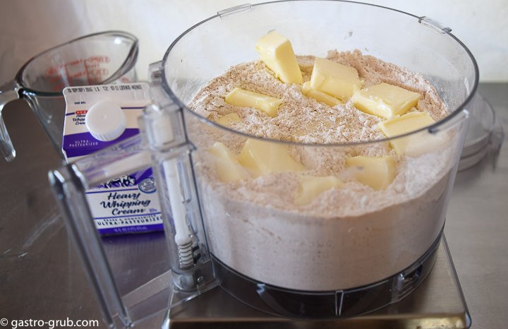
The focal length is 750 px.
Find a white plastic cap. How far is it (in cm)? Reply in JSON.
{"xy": [105, 121], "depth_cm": 59.1}
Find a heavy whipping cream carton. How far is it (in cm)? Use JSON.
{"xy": [100, 133], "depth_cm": 59.0}
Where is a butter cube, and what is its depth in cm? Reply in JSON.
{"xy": [385, 100], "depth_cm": 58.8}
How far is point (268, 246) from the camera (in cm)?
51.8
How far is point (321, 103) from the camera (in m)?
0.61
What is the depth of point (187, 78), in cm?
65.0
